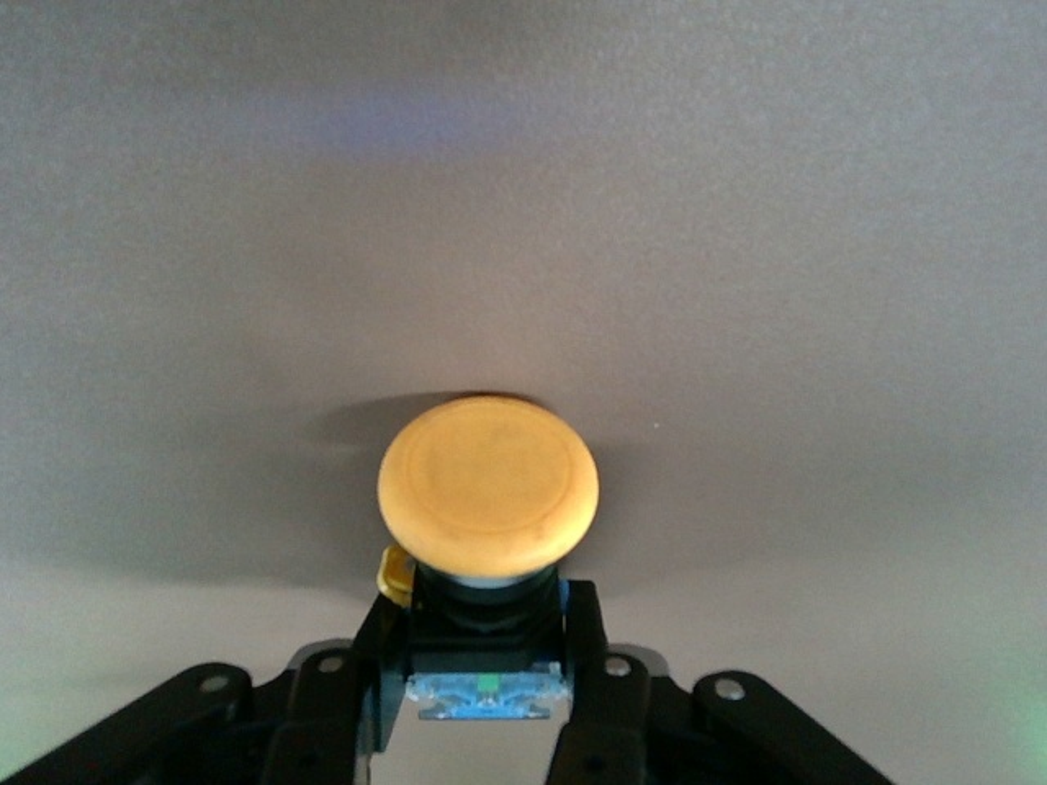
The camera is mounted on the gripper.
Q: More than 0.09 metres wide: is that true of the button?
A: No
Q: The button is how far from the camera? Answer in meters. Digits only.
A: 0.112
